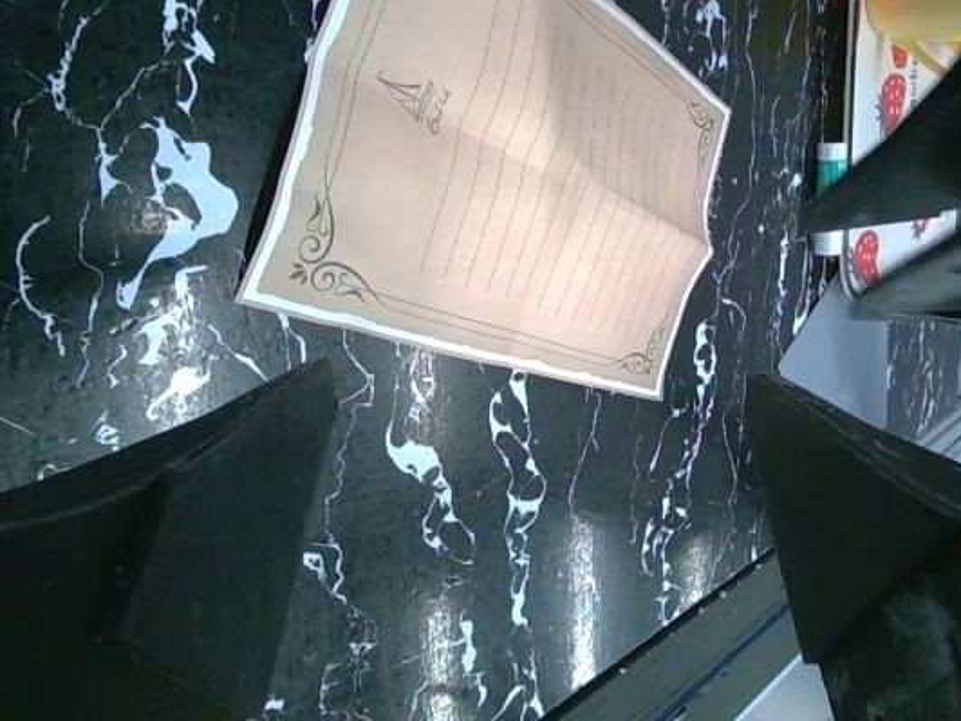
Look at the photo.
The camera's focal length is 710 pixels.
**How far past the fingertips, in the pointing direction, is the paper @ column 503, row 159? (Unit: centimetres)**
15.9 cm.

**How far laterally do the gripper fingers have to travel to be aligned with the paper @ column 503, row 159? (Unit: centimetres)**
Left by 2.0 cm.

